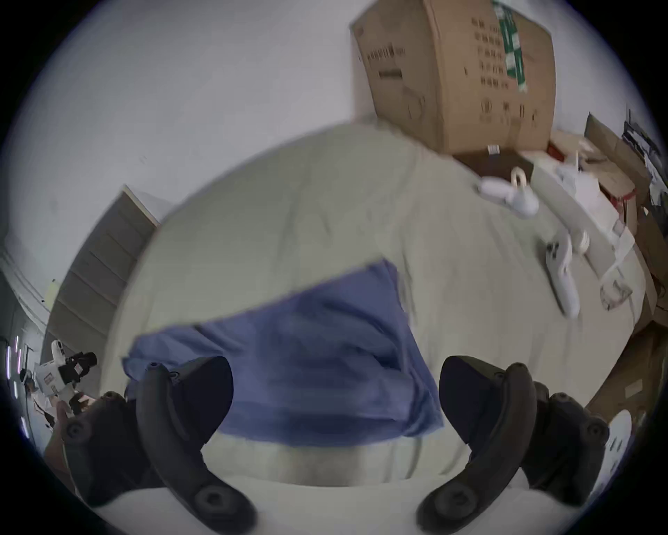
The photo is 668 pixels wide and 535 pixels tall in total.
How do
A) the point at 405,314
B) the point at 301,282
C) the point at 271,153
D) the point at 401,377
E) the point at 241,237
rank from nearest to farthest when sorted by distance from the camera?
the point at 401,377 → the point at 405,314 → the point at 301,282 → the point at 241,237 → the point at 271,153

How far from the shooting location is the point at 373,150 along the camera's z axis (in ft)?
1.674

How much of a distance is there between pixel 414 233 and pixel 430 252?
0.148 feet

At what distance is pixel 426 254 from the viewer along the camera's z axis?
276 mm

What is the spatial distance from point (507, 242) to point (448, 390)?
30.5cm

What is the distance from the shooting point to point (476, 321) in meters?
0.202

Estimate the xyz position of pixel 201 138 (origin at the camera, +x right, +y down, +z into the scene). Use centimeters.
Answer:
(-68.3, -66.5, 72.5)

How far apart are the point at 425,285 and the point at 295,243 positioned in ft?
0.789

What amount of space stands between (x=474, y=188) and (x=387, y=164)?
0.220 metres

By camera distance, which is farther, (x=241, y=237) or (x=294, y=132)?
(x=294, y=132)

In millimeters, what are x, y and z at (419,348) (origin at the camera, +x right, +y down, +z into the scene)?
(103, 96, 210)

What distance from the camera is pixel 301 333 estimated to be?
255mm

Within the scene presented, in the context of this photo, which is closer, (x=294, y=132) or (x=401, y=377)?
(x=401, y=377)

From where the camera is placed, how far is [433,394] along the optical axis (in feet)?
0.550

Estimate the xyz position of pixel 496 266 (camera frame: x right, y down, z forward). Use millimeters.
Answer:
(242, -2, 228)

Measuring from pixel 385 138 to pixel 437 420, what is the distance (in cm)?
72.0

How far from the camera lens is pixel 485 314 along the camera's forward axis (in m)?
0.202

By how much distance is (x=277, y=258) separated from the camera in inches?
14.10

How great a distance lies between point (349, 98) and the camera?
2.351 feet

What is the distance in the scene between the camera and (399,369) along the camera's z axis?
7.69 inches

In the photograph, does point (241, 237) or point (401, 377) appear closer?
point (401, 377)

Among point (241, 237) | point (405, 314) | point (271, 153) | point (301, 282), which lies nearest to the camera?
point (405, 314)

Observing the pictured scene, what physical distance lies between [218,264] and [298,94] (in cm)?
84.2
